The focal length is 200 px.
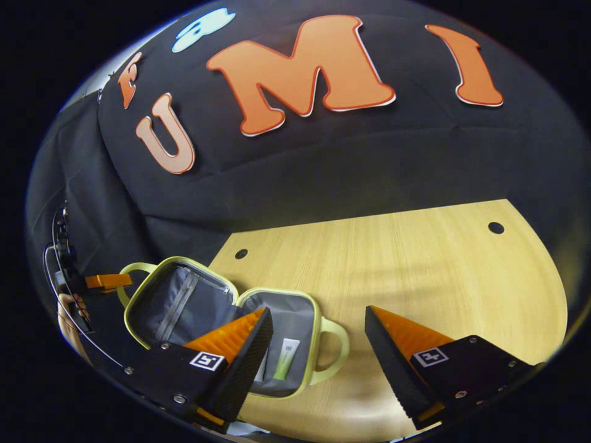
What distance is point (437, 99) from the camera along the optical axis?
10.69 inches

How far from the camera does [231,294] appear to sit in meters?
0.44

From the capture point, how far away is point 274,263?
0.61 m

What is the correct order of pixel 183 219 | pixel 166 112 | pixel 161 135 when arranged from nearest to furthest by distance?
pixel 166 112 → pixel 161 135 → pixel 183 219

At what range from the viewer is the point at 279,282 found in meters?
0.54

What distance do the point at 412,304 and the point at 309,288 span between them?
25.9 centimetres

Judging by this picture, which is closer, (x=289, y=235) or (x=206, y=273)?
(x=206, y=273)

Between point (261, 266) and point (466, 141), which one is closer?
point (466, 141)

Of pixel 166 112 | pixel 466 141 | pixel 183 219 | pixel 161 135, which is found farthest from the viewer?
pixel 183 219

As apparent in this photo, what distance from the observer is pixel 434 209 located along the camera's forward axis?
51.6cm

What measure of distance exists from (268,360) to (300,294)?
0.626 ft

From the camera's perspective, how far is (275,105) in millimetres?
382

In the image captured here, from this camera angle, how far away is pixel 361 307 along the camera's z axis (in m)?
0.38

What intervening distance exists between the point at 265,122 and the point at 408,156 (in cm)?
36.2

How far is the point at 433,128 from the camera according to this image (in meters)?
0.33

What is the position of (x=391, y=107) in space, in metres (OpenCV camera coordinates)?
(0.202, -0.289, 0.330)

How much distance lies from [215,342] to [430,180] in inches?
23.04

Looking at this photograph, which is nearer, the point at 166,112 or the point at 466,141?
the point at 466,141

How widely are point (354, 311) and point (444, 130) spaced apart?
0.53m

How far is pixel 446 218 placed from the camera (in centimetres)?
47.0

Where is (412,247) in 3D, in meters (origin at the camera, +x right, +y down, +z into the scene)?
(0.303, 0.074, 0.450)

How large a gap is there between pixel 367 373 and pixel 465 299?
25.9 cm

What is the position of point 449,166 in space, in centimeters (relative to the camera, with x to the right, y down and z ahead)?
(40.4, -17.3, 38.9)
